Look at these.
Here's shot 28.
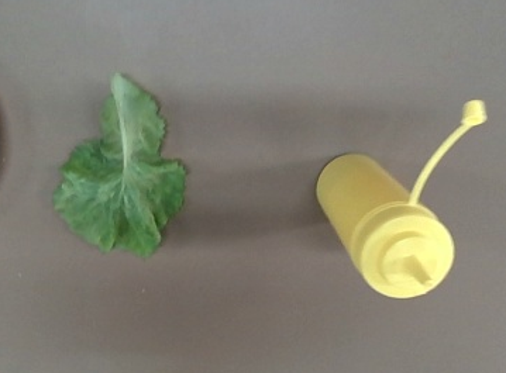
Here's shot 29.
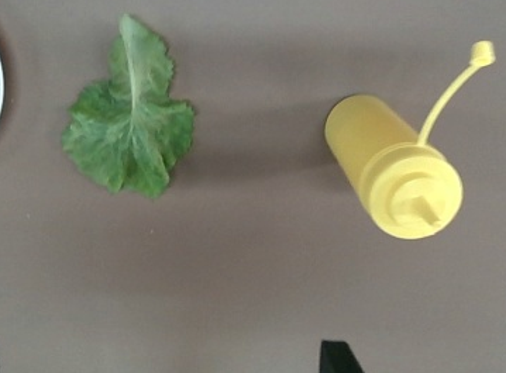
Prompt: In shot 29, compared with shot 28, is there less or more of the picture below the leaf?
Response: More.

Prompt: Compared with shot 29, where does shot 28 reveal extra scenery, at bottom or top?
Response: Top.

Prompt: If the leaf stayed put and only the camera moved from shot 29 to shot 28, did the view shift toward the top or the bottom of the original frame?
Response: The top.

